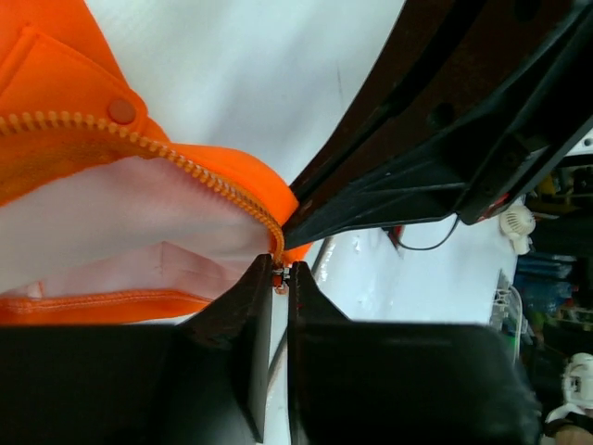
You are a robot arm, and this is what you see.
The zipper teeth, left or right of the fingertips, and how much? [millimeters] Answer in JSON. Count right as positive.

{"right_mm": -24}

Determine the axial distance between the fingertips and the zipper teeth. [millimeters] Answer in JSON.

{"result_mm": 12}

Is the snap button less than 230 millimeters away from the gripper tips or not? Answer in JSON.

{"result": true}

